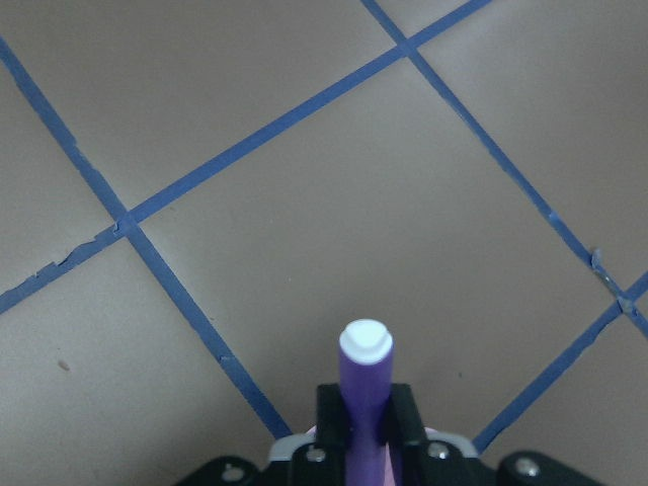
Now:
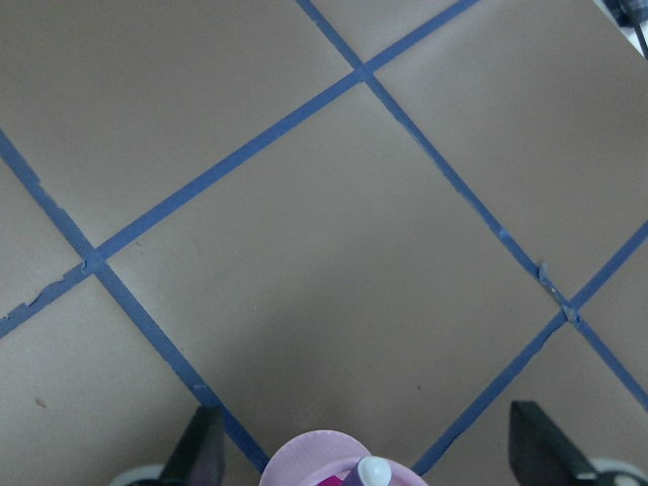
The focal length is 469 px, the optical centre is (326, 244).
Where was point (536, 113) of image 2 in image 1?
[587, 96]
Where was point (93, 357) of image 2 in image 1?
[120, 322]
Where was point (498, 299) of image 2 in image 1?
[547, 285]
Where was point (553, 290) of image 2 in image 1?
[607, 279]
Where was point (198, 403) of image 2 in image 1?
[225, 375]
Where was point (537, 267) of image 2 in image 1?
[589, 254]
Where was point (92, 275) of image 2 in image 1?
[124, 238]
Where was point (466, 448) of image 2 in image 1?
[511, 443]
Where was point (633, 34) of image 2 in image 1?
out of view
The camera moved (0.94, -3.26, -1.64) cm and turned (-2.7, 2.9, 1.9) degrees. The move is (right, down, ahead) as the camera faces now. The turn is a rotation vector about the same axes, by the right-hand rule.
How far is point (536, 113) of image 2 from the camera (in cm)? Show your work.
Same point in image 1: (587, 96)
Lens distortion: small
Without the rotation = (587, 96) rotated by (2.7, -2.9, -1.9) degrees = (555, 67)
Disparity in y = 67 - 113 = -46 px
Pixels from centre = 67 - 244 = -177 px
Depth = (focal length * move down - pixels from centre * move ahead) / disparity = (469 * (-3.26) - (-177) * (-1.64)) / (-46) = (-1528.94 - 290.28) / (-46) = -1819.22 / (-46) = 39.5 cm
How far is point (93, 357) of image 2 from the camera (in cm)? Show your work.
Same point in image 1: (120, 322)
Lens distortion: small
Without the rotation = (120, 322) rotated by (2.7, -2.9, -1.9) degrees = (95, 308)
Disparity in y = 308 - 357 = -49 px
Pixels from centre = 308 - 244 = 64 px
Depth = (focal length * move down - pixels from centre * move ahead) / disparity = (469 * (-3.26) - 64 * (-1.64)) / (-49) = (-1528.94 - (-104.96)) / (-49) = -1423.98 / (-49) = 29.1 cm
